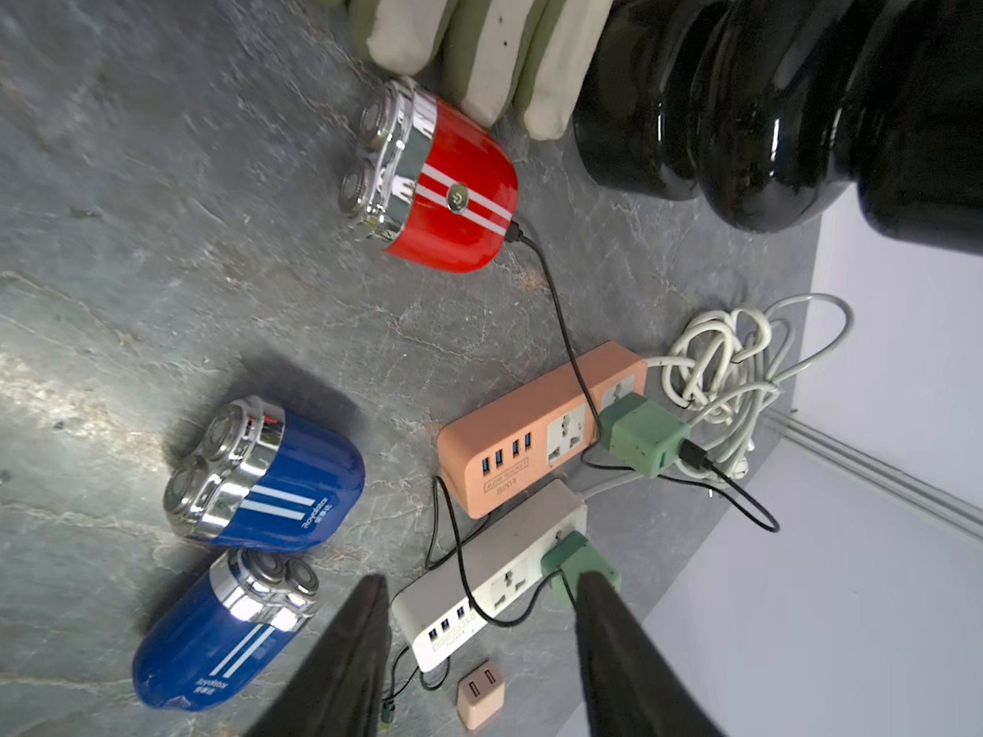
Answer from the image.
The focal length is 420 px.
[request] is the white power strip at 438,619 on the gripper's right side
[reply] No.
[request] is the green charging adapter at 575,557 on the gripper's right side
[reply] Yes.
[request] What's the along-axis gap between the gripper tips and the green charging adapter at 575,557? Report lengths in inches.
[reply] 6.2 inches.
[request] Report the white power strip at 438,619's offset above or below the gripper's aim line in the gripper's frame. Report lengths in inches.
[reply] It's 6.9 inches down.
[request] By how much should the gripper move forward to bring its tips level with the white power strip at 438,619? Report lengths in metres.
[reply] Around 0.109 metres forward.
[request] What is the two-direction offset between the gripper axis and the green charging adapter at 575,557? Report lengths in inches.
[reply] It's 3.0 inches right and 7.1 inches down.
